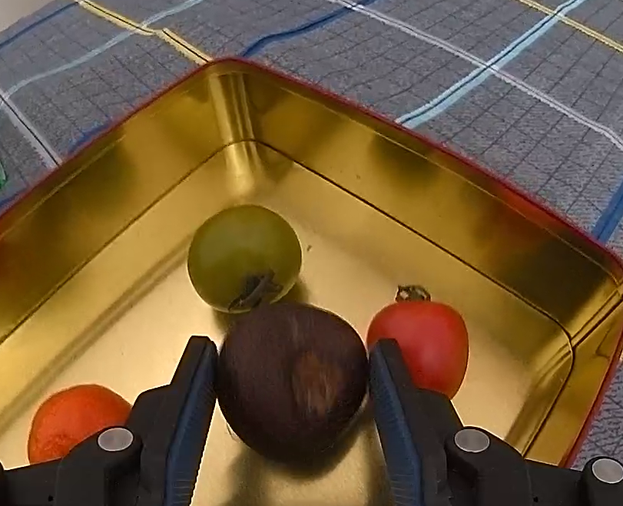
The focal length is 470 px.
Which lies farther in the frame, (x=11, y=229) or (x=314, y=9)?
(x=314, y=9)

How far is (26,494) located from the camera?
6.5cm

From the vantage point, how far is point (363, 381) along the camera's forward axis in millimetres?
114

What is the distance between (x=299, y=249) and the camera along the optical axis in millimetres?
154

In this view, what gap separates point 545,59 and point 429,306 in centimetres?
20.8

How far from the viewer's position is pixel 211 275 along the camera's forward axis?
0.15 m

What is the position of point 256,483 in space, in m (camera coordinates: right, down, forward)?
(-0.016, 0.073, 0.137)

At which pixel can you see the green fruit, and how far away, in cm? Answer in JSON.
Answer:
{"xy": [243, 253], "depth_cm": 14.5}

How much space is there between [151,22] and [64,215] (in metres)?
0.20

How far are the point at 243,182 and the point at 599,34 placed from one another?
27.8 cm

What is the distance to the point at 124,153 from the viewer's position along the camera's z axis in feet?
0.54

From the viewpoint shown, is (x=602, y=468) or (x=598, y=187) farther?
(x=598, y=187)

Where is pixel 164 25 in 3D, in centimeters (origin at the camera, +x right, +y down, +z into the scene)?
(-10.1, -15.6, 28.9)

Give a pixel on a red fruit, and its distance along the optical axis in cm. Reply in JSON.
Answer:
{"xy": [421, 346], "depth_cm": 12.9}

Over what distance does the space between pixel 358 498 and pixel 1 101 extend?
1.006ft

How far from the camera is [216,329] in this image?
0.17 metres

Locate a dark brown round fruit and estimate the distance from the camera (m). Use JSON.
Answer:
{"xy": [293, 385], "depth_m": 0.102}

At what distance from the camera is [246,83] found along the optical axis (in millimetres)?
179

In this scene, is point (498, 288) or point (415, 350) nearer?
point (415, 350)

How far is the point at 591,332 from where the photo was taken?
136mm
